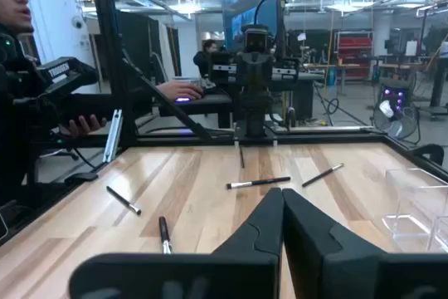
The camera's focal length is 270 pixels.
[request] Is the organizer at pixel column 435, row 221 leftward or rightward of the gripper? Tell me briefly.
[reply] right
[request] Please report the distance between the lens and the organizer at pixel column 435, row 221. Tell me briefly.
[reply] It's roughly 38.5 cm from the lens.
[request] Up or down from the gripper's aim in the wrist cam: how far to the organizer at pixel column 435, row 221? Tell me briefly.
[reply] Offset is 17.5 cm down.
